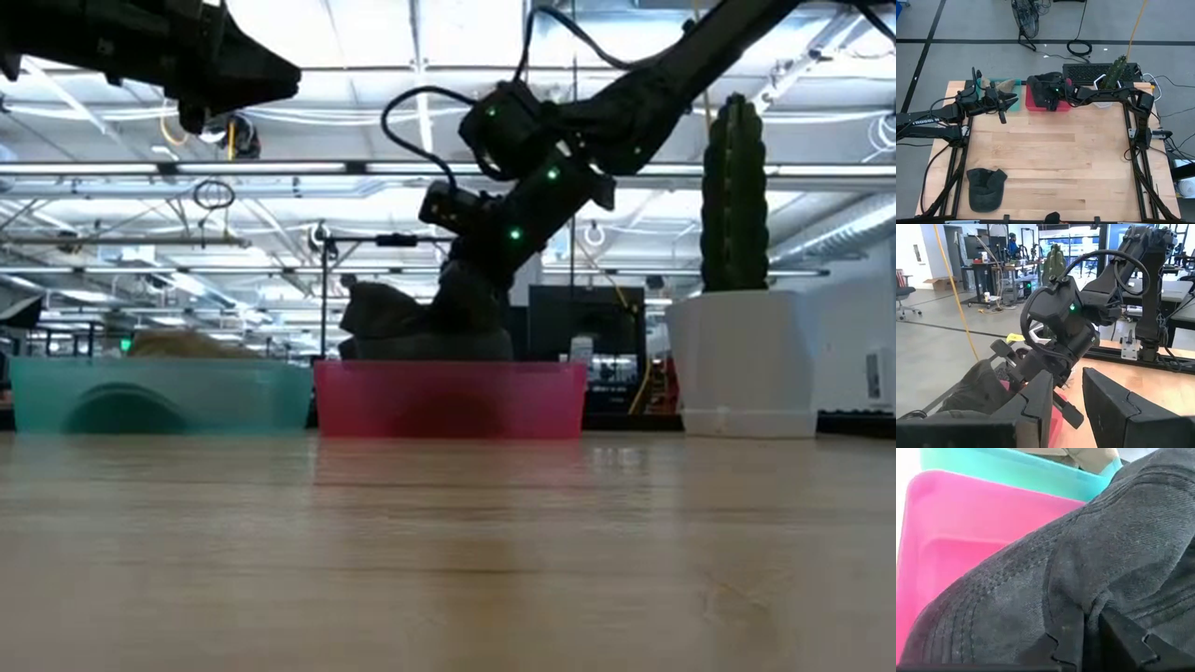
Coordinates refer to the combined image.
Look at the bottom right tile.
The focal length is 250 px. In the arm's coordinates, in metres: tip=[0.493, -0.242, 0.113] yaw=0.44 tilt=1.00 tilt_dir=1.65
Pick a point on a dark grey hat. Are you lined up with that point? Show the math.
Dark grey hat: pixel (1125, 544)
Spot straight below the gripper: (1089, 612)
Gap right in the picture ≈ 0.002 m
Gap up in the picture ≈ 0.021 m
Picture right, in the arm's axes = (cos(yaw), sin(yaw)) = (cos(0.44), sin(0.44)) = (0.905, 0.426)
Picture up, in the arm's axes = (-sin(yaw), cos(yaw)) = (-0.426, 0.905)
Move = gap right * picture right + gap up * picture up = 0.002 * (0.905, 0.426) + 0.021 * (-0.426, 0.905) = (-0.007, 0.020) m
Target = tip + move = (0.493, -0.242) + (-0.007, 0.020) = (0.486, -0.222) m
Length of the move = sqrt((-0.007)^2 + 0.020^2) = 0.021 m
Lined up (within 0.02 m)? 0.021 >= 0.02, so no
